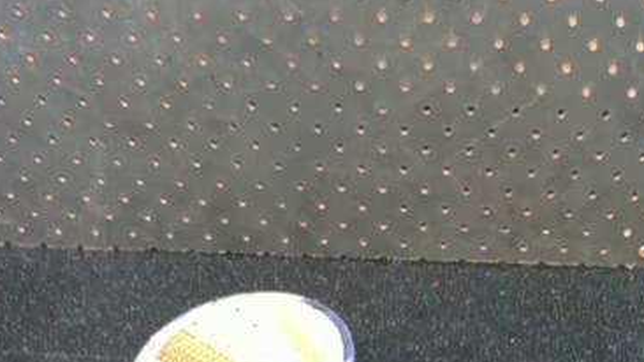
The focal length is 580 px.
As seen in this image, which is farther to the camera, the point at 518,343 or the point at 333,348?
the point at 518,343

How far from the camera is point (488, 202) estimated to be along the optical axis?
0.36m

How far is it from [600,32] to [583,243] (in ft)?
0.45

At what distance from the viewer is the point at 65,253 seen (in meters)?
0.40

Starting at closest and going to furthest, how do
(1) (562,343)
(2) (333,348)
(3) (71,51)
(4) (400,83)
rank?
1. (2) (333,348)
2. (1) (562,343)
3. (4) (400,83)
4. (3) (71,51)

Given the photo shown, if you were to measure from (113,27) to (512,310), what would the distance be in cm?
28.6

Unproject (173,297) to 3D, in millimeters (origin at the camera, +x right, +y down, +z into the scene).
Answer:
(-85, 69, 351)

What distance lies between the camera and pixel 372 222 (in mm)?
384

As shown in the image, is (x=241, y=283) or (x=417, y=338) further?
(x=241, y=283)

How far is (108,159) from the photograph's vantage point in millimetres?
403

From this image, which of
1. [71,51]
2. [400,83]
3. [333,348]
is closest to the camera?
[333,348]

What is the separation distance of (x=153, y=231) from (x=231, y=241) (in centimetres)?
5.5

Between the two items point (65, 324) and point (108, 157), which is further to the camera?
point (108, 157)

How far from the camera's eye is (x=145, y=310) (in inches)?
13.56

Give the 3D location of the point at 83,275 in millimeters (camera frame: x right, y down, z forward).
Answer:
(-143, 58, 376)

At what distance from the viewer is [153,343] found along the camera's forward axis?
0.25 metres

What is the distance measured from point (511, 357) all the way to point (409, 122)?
14.9 cm

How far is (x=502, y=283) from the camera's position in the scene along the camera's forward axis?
34.7 centimetres

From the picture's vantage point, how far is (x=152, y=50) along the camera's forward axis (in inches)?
14.16

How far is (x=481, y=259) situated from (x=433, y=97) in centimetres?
11.6

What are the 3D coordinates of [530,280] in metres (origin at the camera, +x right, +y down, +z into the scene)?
(0.133, 0.063, 0.349)

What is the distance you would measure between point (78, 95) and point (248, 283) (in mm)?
157

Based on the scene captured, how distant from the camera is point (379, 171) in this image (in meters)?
0.37
